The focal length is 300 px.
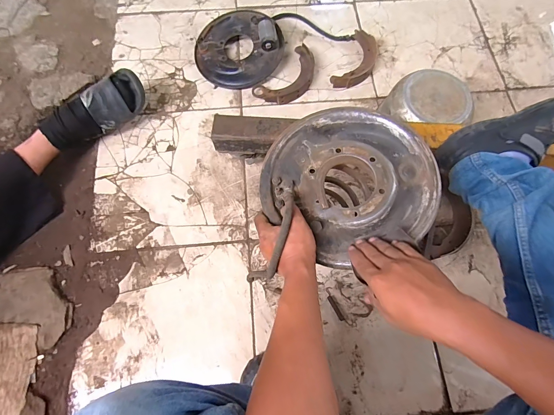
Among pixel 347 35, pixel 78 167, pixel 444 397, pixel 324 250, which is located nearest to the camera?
pixel 324 250

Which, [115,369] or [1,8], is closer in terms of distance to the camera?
[115,369]

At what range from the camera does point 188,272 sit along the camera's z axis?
0.721 m

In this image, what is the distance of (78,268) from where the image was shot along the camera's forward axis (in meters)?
0.723

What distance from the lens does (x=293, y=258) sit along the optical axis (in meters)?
0.402

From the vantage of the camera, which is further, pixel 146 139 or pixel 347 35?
pixel 347 35

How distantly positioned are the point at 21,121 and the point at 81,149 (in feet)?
0.718

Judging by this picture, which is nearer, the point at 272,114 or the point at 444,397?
the point at 444,397

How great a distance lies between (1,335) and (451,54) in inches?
54.92

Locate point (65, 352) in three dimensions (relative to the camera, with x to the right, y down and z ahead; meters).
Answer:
(-0.467, 0.321, 0.660)

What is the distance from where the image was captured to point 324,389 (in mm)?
276

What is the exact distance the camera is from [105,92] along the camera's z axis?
2.443 ft

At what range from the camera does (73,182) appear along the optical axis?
0.791 metres

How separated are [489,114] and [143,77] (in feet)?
3.379

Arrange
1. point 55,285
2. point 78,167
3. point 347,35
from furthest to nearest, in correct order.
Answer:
point 347,35, point 78,167, point 55,285

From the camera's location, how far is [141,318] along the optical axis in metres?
0.686

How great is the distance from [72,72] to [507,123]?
1.102 m

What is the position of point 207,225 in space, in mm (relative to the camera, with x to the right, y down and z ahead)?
(-177, 46, 757)

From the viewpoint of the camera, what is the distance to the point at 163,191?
78.4cm

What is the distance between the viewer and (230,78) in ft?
2.866

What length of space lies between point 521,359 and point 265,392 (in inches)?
8.92

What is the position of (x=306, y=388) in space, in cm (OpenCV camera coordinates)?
(2.6, 16.0, 26.3)

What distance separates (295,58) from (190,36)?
0.348m
